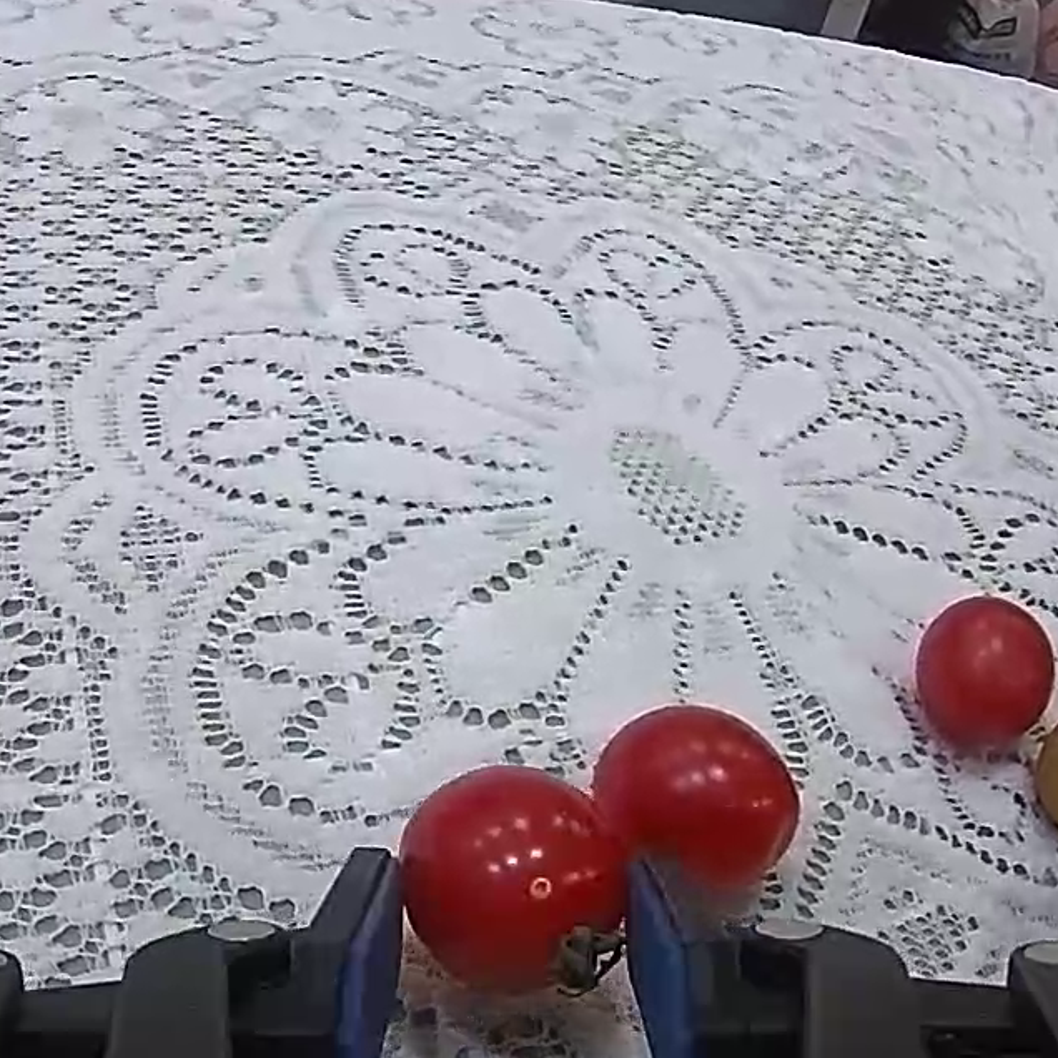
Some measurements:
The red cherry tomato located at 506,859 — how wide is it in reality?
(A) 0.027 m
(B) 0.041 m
(A)
